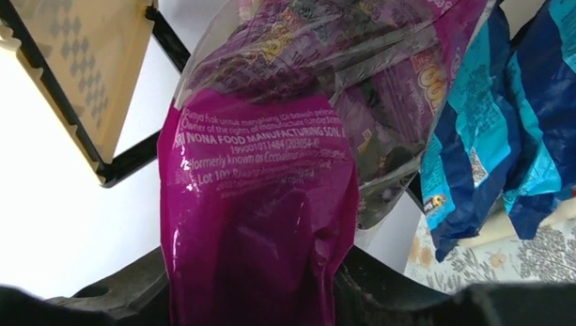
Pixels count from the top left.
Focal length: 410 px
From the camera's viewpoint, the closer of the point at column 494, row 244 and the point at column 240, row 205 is the point at column 240, row 205.
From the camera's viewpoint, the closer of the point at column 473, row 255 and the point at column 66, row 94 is the point at column 66, row 94.
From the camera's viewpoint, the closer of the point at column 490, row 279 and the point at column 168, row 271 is the point at column 168, row 271.
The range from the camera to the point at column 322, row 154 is 3.4 inches.
